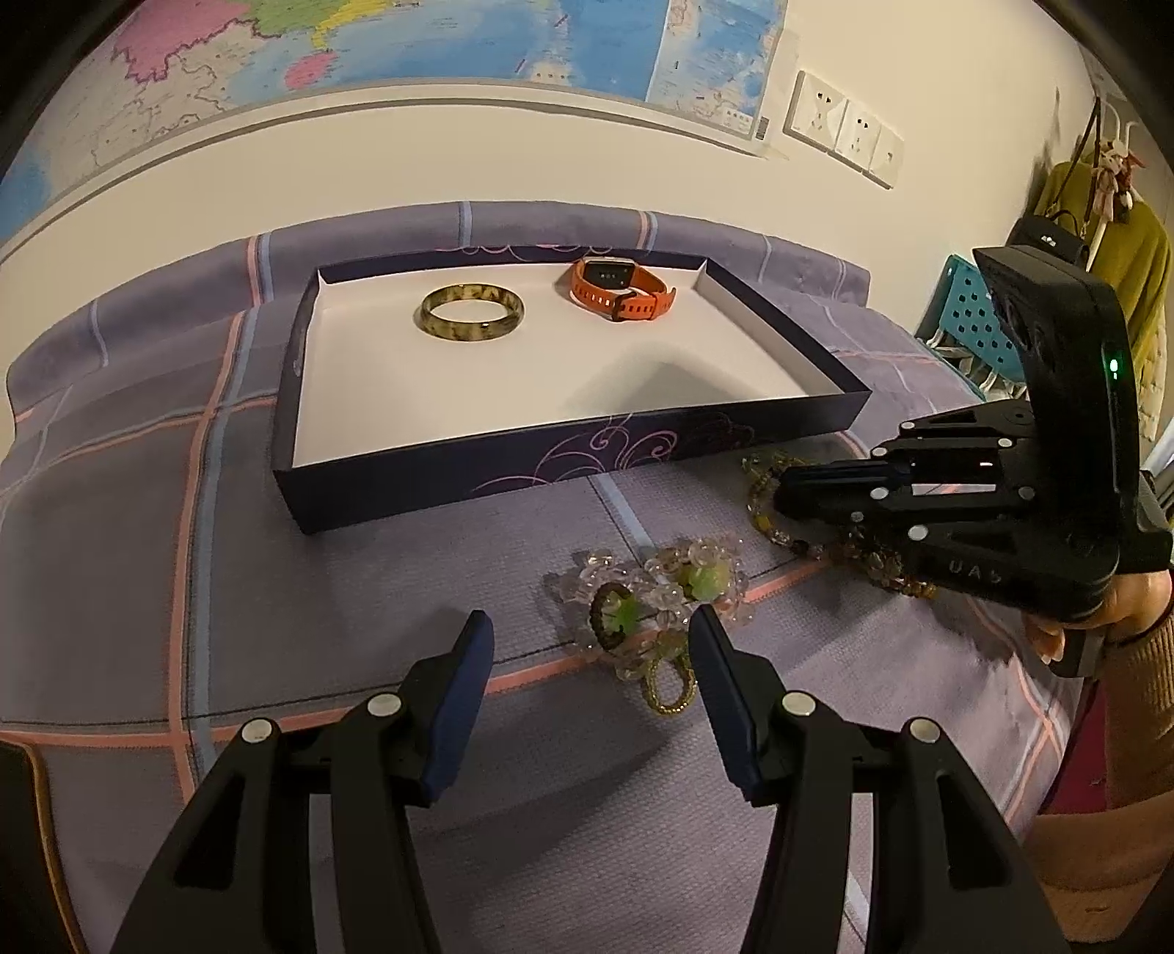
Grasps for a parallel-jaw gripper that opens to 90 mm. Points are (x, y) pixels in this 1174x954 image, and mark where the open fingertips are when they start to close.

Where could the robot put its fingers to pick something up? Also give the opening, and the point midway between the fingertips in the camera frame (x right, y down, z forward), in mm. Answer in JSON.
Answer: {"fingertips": [[555, 597], [673, 639]], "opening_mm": 39, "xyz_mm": [8, 35, 136]}

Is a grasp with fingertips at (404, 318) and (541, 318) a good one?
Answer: Yes

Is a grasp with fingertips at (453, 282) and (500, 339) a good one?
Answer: No

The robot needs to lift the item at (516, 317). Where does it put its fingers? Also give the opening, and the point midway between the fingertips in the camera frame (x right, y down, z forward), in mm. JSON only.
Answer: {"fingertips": [[404, 316], [540, 315]], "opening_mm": 82, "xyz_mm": [-69, -114, 242]}

